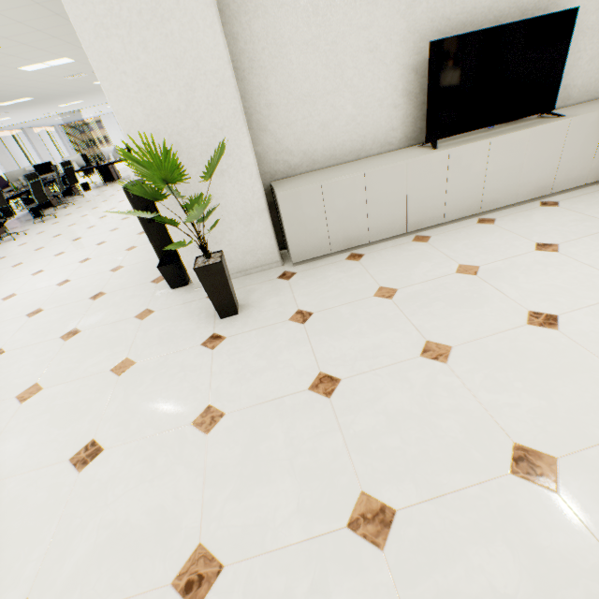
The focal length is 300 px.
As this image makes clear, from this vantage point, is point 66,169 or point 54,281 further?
point 66,169

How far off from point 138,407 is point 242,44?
10.0ft

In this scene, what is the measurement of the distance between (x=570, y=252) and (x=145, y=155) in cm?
331

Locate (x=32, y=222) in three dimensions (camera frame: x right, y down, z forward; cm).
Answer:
(-764, -221, 856)

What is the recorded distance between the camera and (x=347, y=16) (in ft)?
8.66

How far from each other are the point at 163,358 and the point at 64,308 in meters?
2.05

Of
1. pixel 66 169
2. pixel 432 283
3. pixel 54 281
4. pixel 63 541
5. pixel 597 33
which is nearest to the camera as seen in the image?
pixel 63 541

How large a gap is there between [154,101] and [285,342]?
2.16 meters

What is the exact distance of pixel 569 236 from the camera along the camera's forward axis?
107 inches

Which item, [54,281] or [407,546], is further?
[54,281]

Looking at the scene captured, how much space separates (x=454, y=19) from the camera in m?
2.80

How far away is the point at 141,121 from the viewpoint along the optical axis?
7.95ft

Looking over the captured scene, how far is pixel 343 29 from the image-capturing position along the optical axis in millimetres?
2680

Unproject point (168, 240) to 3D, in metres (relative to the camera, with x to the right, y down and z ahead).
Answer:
(-1.45, -0.66, 3.33)

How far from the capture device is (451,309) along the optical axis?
2230mm

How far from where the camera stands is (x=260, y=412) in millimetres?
1815

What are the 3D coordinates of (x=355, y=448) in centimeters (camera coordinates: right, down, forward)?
(28, 76, 153)

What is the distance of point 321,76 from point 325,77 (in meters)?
0.04

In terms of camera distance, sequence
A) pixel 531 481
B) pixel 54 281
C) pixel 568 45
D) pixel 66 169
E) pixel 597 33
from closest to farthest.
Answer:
pixel 531 481 → pixel 568 45 → pixel 597 33 → pixel 54 281 → pixel 66 169

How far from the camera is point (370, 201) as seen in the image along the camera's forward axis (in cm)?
303

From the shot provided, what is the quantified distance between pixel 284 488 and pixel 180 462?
2.05 ft

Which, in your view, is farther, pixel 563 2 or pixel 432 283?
pixel 563 2

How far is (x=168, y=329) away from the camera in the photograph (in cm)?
274
